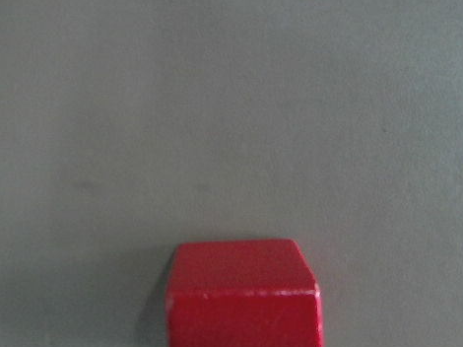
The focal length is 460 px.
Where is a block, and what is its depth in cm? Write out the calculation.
Position in the image: (241, 299)
Endpoints: (165, 304), (319, 304)
Size in pixels = 319 − 165 = 154 px
True size ≈ 4.8 cm
Distance = focal length × true size ÷ size in pixels = 460 × 4.8 ÷ 154 = 14.3 cm
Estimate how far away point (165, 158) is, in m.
0.191
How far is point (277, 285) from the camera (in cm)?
14.6
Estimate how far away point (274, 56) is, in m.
0.187
